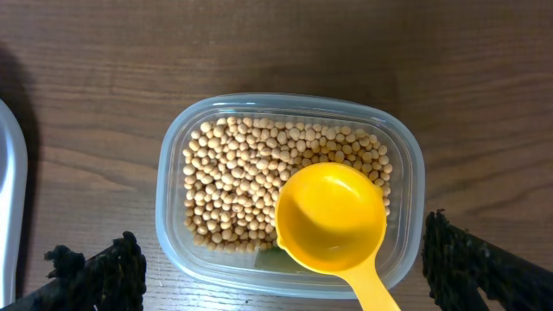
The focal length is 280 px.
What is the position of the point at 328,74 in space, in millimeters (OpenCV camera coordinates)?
(47, -68, 240)

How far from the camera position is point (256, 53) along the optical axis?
243mm

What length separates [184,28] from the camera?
0.808ft

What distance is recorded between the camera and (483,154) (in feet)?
0.764

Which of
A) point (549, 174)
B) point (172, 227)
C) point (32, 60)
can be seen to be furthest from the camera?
point (32, 60)

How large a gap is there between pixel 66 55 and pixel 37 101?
0.049 metres

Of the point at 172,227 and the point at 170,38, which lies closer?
the point at 172,227

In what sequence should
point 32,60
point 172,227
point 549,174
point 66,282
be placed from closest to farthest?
point 66,282, point 172,227, point 549,174, point 32,60

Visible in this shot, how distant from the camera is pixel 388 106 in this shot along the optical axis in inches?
9.34

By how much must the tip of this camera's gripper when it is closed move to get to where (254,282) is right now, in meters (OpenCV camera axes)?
(-0.012, 0.046, 0.081)

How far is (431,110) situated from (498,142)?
0.062 m

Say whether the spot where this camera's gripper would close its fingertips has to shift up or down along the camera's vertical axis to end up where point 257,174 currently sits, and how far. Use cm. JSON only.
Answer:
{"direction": "up", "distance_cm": 2.0}

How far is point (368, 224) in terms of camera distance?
166 mm

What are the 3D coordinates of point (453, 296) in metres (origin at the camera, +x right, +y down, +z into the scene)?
(0.047, 0.037, 0.072)

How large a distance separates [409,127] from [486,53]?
90mm

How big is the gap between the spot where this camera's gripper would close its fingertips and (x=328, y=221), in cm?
8.9

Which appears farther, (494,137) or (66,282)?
(494,137)

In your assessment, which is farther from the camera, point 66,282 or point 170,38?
point 170,38

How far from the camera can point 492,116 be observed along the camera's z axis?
233mm

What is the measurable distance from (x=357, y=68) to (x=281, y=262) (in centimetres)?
16.8

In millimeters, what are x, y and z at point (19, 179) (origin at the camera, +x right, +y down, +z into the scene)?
(-214, 21, 234)

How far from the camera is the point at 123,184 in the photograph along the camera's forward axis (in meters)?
0.248

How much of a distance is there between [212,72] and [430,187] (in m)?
0.211

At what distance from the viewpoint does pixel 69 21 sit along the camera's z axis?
9.90 inches

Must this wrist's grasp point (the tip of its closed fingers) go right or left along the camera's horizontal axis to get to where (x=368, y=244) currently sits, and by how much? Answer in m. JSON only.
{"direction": "right", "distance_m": 0.055}

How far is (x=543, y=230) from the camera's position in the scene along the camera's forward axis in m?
0.230

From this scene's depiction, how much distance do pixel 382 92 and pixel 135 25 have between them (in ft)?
0.739
